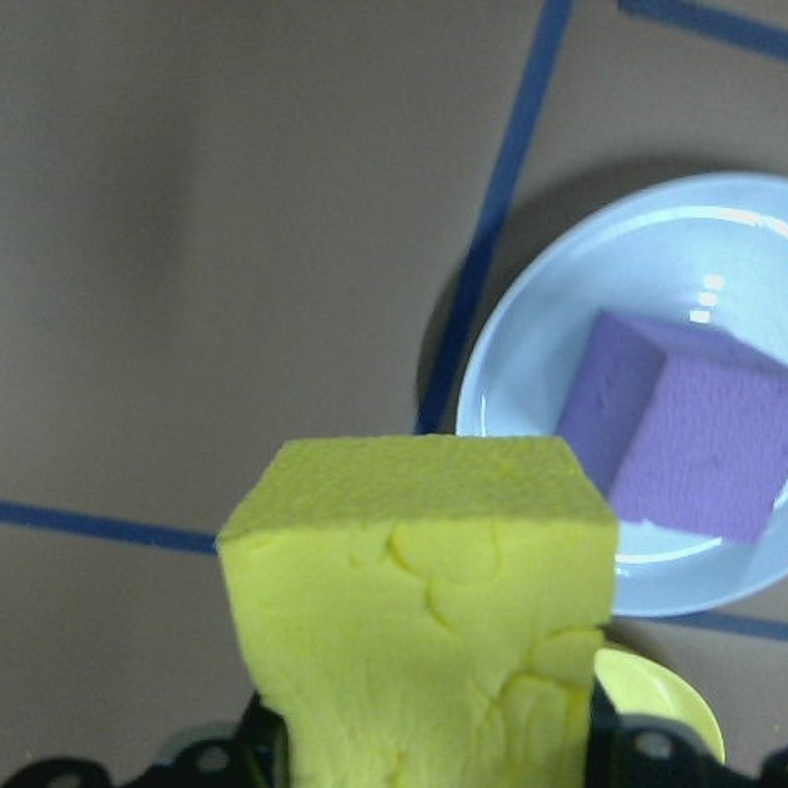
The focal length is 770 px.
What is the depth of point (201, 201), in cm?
27.3
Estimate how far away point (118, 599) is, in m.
0.33
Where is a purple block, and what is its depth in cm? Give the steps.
Location: (685, 423)
Endpoints: (575, 379), (786, 479)
Size in pixels = √((786 - 575)² + (479 - 379)²) = 233 px
Actual size ≈ 8.1 cm
Depth = focal length × actual size / size in pixels = 770 × 8.1 / 233 = 26.8 cm
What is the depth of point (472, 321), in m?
0.30
